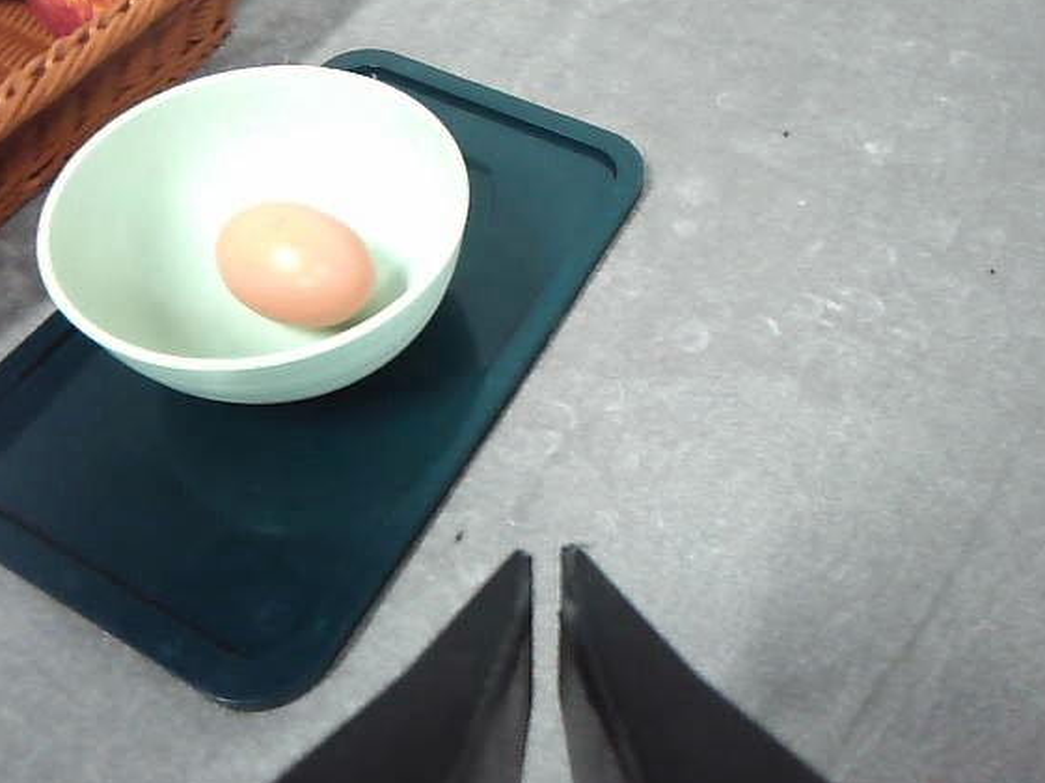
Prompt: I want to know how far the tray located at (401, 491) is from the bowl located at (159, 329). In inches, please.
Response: Around 3.7 in.

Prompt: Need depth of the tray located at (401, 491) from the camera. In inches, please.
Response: The tray located at (401, 491) sits about 11.0 in away.

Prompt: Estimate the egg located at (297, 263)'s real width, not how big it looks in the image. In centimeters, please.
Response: Best guess: 5.2 cm.

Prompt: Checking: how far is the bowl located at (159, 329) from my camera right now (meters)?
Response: It's roughly 0.276 m from the lens.

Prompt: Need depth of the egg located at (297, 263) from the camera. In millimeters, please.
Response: 274 mm or so.

